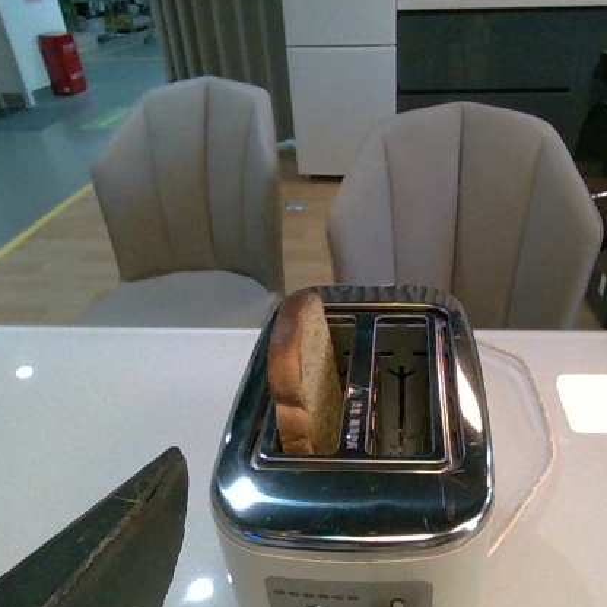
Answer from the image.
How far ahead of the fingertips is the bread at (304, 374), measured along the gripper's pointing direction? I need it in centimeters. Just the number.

20.4

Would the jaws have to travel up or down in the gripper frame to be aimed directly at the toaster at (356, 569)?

down

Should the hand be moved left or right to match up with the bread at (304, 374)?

left

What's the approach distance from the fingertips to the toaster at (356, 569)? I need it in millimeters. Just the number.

108

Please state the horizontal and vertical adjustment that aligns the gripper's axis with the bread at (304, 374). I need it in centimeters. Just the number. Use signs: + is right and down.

(-5.1, 11.3)

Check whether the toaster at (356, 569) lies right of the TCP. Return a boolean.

false

